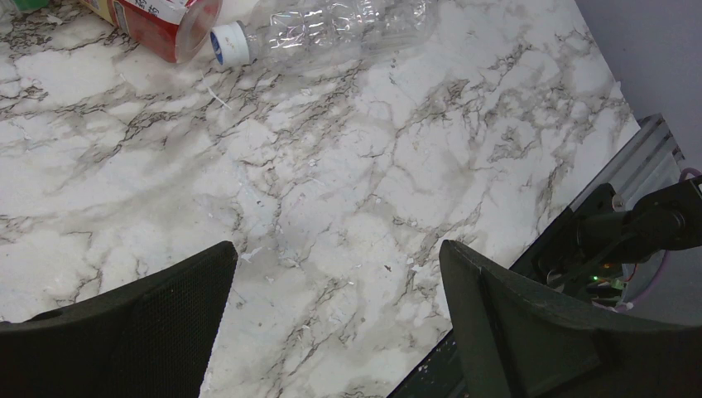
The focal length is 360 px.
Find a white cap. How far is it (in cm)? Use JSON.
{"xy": [228, 37], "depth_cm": 26.8}
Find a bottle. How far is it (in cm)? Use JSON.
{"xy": [298, 37], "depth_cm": 34.2}
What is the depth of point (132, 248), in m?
0.259
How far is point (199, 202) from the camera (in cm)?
28.3
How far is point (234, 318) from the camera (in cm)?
28.1
